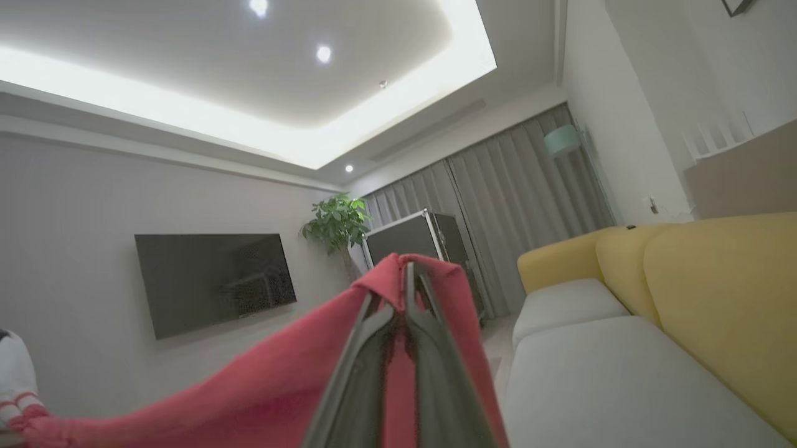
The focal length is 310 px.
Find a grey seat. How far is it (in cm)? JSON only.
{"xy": [623, 385], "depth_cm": 77.2}
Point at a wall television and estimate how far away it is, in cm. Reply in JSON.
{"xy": [214, 280], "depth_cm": 233.5}
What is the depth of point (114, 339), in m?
1.77
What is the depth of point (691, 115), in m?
1.35
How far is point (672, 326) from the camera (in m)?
1.11
